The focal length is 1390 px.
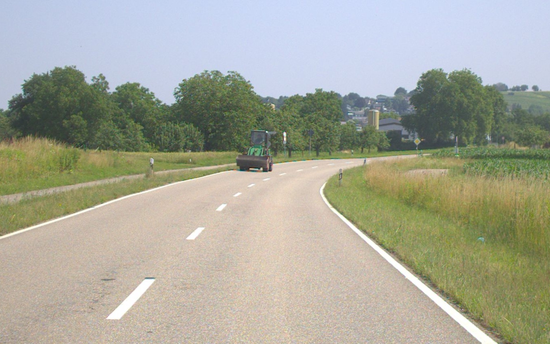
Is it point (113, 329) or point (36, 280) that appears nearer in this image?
point (113, 329)

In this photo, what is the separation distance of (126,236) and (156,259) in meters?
4.88

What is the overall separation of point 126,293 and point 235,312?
1.95 meters

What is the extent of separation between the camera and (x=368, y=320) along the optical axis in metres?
12.9

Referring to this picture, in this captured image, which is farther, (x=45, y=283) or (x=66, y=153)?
(x=66, y=153)

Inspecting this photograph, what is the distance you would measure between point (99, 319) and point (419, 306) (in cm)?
339

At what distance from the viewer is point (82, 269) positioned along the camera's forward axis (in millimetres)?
17833

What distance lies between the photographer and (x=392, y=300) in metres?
14.7

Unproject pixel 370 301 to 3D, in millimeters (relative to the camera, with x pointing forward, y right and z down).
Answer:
(14572, 1001, 1349)

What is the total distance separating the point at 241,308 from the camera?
1373 centimetres

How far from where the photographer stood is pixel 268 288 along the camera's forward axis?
620 inches

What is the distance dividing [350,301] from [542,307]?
2.35 m

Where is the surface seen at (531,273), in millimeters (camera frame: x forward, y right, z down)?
(17284, 3206, 1257)

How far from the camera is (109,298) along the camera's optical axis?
14420 millimetres

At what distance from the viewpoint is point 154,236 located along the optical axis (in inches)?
972

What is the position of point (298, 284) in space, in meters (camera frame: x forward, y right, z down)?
(16.40, 0.28, 1.32)

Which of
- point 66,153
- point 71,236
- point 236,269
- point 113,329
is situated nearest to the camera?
point 113,329

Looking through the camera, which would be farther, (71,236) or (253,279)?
(71,236)

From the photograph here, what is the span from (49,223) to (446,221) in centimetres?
801

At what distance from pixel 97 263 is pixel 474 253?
5607 millimetres

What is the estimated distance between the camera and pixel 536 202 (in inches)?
908

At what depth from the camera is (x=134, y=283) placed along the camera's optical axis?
16135 millimetres

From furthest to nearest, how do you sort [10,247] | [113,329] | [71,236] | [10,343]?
[71,236]
[10,247]
[113,329]
[10,343]
